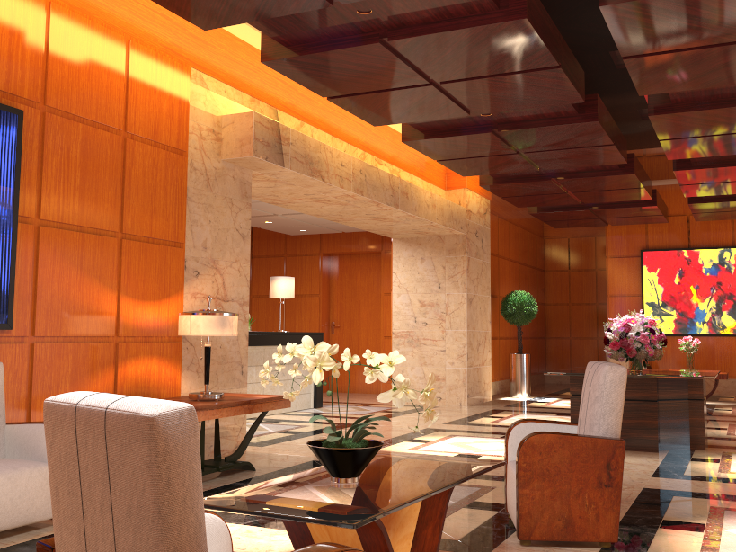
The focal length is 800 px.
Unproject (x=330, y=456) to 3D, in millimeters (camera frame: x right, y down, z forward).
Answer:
(-156, 744, 3314)

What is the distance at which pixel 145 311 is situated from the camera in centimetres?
639

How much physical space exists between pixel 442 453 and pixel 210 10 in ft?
14.8

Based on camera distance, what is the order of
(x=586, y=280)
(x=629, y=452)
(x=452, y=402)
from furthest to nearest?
1. (x=586, y=280)
2. (x=452, y=402)
3. (x=629, y=452)

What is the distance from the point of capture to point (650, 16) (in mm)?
5368

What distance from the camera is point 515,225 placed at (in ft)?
55.4

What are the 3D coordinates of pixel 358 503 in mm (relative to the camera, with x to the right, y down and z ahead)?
(-36, 841, 2965)

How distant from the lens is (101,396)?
6.27 feet

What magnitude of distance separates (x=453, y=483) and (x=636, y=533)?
5.74 ft

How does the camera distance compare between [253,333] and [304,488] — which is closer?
[304,488]

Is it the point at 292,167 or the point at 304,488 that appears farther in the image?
the point at 292,167

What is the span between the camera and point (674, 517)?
4.97 metres

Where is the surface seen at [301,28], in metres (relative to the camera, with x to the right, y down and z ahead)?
(-0.49, -1.84, 5.87)

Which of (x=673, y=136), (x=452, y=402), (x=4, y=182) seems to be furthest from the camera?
(x=452, y=402)

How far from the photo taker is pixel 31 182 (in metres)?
5.40

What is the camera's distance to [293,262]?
1571 cm

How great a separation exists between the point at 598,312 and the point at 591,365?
1442cm

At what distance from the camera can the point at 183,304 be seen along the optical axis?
690 centimetres

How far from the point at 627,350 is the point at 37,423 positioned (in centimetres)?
587

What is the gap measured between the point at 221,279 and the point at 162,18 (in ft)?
7.71

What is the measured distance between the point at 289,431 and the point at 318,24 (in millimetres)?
4994

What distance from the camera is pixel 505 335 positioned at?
52.1 ft

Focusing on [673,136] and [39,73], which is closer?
[39,73]
